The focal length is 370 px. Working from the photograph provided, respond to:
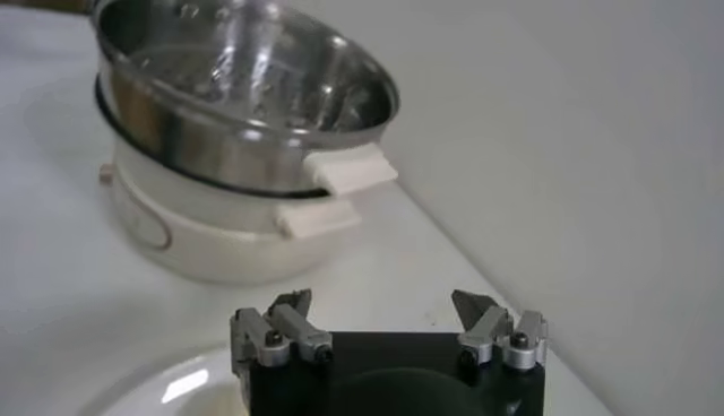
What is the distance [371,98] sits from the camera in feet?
1.471

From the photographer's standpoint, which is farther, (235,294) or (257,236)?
(235,294)

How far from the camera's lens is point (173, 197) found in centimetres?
33.9

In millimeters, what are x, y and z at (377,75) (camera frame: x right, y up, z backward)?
(14, 166, -456)

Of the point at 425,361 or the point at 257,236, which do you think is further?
the point at 257,236

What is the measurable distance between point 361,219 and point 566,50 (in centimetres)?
34.2

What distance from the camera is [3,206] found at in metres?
0.376

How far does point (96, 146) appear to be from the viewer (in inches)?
18.37

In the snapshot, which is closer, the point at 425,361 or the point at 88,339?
the point at 425,361

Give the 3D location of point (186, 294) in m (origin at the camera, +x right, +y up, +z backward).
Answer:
(-0.186, -0.088, -0.381)

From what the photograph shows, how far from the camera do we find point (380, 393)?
0.128 metres

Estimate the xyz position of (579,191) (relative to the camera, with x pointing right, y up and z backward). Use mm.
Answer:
(271, 23, -467)

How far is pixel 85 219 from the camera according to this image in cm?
39.6

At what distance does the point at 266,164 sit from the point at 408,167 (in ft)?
1.361

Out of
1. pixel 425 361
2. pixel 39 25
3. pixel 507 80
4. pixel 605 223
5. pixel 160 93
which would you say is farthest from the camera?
pixel 39 25

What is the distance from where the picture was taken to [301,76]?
0.463m

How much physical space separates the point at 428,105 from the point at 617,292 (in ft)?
1.290

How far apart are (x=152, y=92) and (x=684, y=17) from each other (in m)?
0.496

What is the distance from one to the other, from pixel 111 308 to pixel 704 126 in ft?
1.972

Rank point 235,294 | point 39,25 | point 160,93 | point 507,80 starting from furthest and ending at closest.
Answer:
point 39,25
point 507,80
point 235,294
point 160,93

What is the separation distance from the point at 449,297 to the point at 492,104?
28.6 centimetres

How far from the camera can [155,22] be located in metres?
0.392

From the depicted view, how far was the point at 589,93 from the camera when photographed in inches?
17.26
